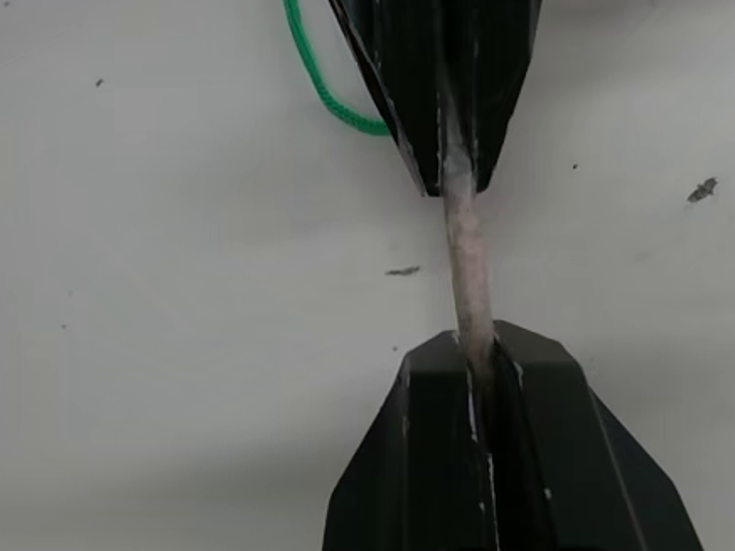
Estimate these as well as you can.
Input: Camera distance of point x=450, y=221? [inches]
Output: 3.8 in.
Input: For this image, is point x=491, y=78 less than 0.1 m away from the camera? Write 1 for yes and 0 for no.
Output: 1
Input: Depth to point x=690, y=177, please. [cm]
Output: 12.5 cm.
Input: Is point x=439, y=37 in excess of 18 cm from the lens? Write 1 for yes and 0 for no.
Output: 0
